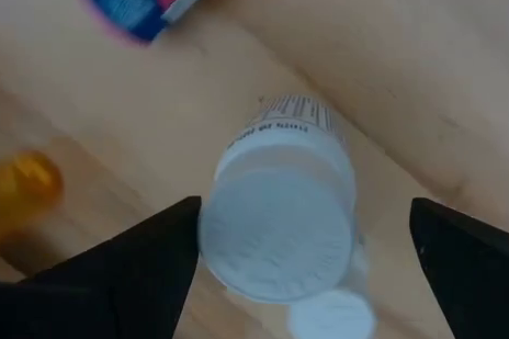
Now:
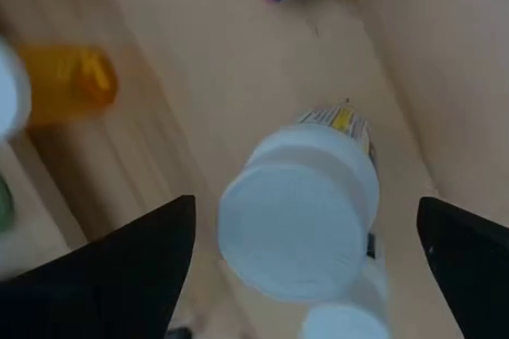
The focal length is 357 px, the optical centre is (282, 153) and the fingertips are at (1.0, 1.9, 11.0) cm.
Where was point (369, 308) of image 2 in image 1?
[353, 290]
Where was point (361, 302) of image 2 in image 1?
[347, 285]
